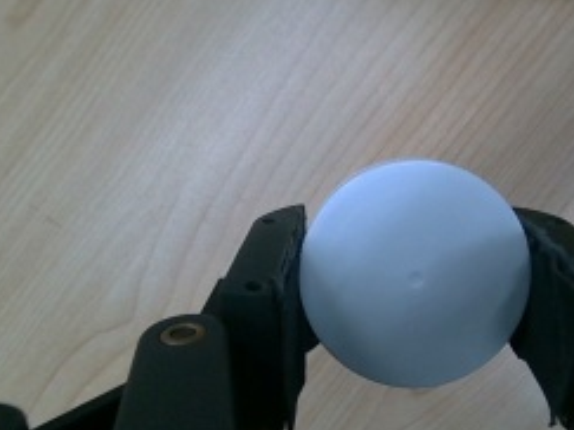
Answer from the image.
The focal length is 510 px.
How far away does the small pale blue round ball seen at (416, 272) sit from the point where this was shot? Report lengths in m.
0.088 m
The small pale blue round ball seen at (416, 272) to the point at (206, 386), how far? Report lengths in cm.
4.3 cm
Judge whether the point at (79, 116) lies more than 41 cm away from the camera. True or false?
false
